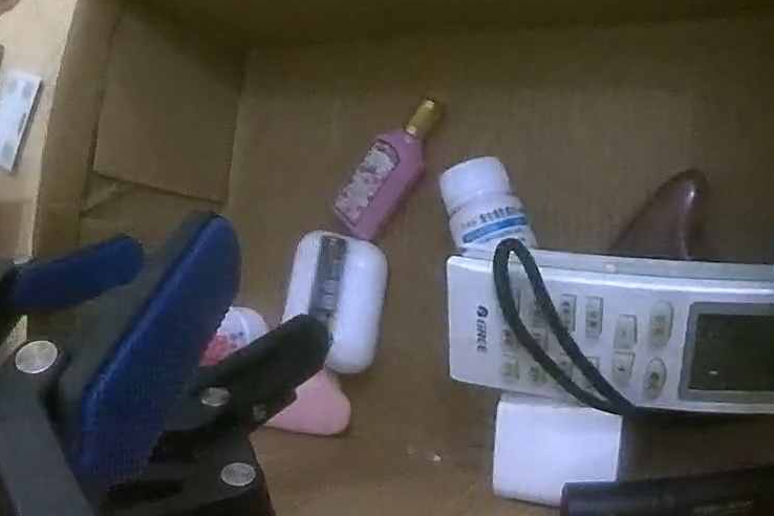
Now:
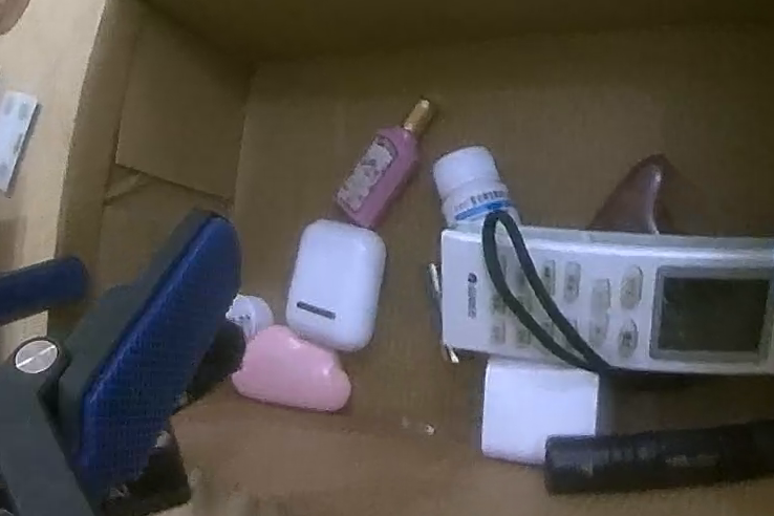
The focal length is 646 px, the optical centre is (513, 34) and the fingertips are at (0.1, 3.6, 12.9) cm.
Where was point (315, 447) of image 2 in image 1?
[313, 476]
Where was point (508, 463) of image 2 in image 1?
[521, 503]
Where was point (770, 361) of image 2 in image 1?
out of view
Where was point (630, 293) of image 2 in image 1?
[659, 330]
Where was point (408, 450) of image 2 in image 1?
[413, 484]
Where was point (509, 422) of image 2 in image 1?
[523, 462]
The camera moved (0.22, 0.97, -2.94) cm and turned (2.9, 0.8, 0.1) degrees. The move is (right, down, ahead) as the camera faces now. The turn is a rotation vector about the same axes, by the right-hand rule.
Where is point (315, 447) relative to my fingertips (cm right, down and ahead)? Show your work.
Match in image 1: (313, 476)
Lens distortion: too large to triangulate
Depth by eye ≈ 19.8 cm
Right of the camera ≈ -7.5 cm
Down from the camera ≈ 15.5 cm
From the fingertips = (right, down, depth) − fingertips = (-7.5, 15.5, 19.8) − (0.1, 3.6, 12.9) = (-7.6, 11.9, 6.9) cm
Is that point where the fingertips would close? no
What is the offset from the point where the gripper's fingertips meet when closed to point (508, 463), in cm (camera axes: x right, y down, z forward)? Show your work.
Match in image 1: (521, 503)
Lens distortion: too large to triangulate
Depth by eye ≈ 19.4 cm
Right of the camera ≈ -0.2 cm
Down from the camera ≈ 15.3 cm
From the fingertips = (right, down, depth) − fingertips = (-0.2, 15.3, 19.4) − (0.1, 3.6, 12.9) = (-0.3, 11.7, 6.5) cm
Is that point where the fingertips would close? no
